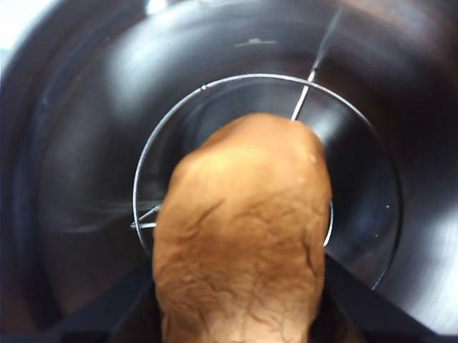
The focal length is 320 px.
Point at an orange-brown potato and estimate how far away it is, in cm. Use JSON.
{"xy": [243, 236], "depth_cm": 7.6}
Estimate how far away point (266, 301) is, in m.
0.077
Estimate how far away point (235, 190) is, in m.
0.076
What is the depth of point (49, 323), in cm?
11.6
